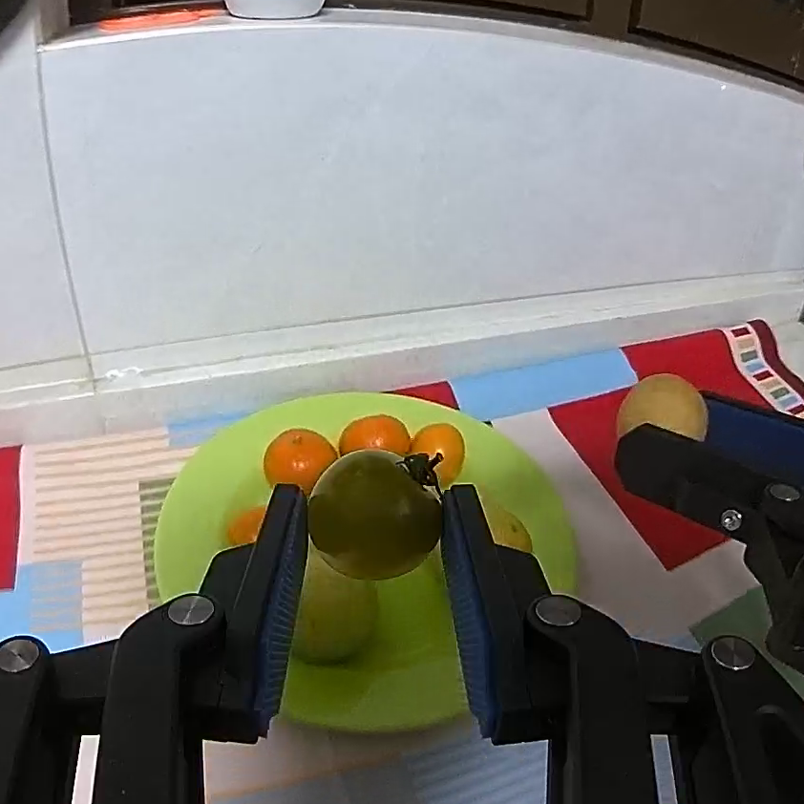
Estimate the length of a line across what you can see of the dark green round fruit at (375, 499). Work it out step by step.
Physical span ≈ 2.8 cm
Opposite edges: (375, 450), (375, 580)
Span in pixels = 580 - 450 = 130 px
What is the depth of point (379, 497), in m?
0.114
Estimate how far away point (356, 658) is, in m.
0.244
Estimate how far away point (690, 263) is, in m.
0.471
